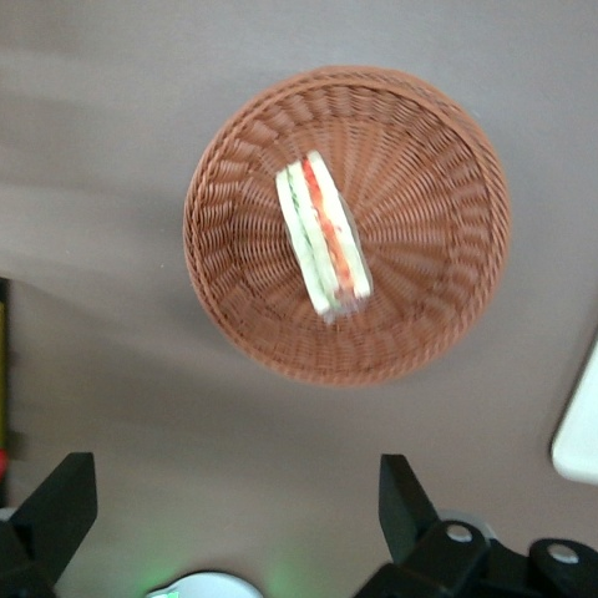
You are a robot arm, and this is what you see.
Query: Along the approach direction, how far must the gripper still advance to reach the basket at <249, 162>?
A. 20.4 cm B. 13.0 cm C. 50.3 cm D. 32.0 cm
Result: D
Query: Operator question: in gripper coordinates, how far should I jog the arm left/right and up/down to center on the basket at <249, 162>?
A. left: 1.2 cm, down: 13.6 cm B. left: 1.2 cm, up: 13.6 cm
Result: B
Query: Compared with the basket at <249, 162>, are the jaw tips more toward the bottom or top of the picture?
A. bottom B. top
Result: A
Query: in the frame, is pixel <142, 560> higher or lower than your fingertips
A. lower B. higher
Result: A
